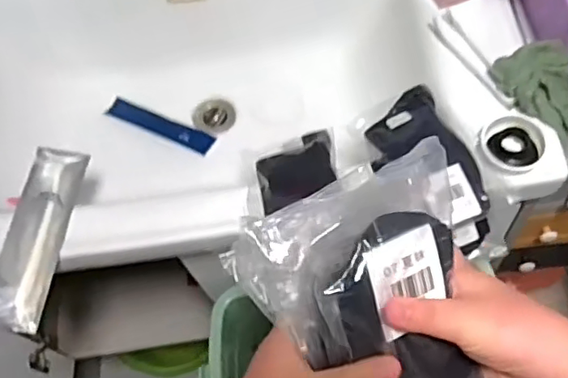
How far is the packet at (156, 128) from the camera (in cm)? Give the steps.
Endpoints: (111, 105), (211, 147)
Real size ≈ 14.9 cm
Apparent size = sqrt((211 - 111)^2 + (147 - 105)^2) = 108 px
Focal length ≈ 600 px
Distance from the camera = focal length * real size / apparent size = 600 * 14.9 / 108 = 82.8 cm
